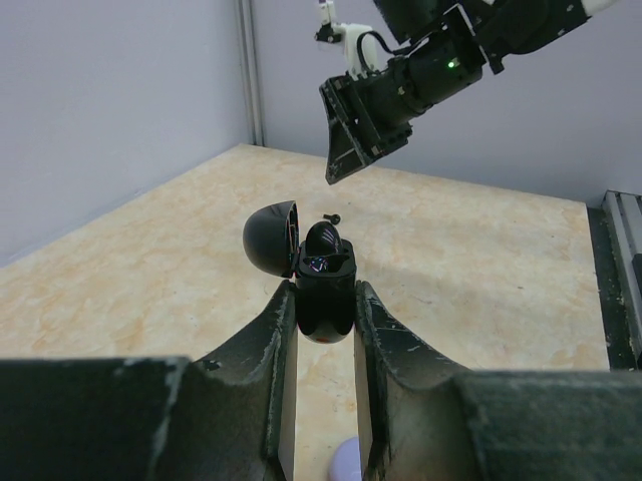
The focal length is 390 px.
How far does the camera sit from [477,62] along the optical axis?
35.6 cm

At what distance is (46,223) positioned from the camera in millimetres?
563

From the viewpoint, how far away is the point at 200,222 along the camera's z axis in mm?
604

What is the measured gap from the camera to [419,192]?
68.6 cm

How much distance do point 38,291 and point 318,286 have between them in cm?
49.6

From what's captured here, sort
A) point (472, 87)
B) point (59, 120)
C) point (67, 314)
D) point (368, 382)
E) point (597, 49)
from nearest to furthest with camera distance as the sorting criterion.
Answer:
point (368, 382)
point (67, 314)
point (59, 120)
point (597, 49)
point (472, 87)

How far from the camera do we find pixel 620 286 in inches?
19.48

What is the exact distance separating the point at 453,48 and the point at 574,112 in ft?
1.396

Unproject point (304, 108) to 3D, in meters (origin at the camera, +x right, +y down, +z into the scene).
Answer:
(-0.048, -0.292, 0.862)

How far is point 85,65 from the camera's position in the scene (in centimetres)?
55.8

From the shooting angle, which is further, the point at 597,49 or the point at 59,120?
the point at 597,49

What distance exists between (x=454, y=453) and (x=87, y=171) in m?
0.691

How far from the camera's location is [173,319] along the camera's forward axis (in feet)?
1.410

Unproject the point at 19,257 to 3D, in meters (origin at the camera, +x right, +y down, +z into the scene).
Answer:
(-0.421, 0.022, 0.532)

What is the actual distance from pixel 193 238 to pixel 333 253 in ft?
1.555

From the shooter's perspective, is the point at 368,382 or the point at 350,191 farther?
the point at 350,191

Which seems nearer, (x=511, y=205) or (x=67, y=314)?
(x=67, y=314)

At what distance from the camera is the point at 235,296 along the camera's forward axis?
46.2 cm

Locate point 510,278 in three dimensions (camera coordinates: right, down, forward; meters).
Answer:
(0.229, 0.046, 0.485)

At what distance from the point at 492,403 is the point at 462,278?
47.8 centimetres

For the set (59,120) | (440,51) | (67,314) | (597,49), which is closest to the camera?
(440,51)

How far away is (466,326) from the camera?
41.8cm
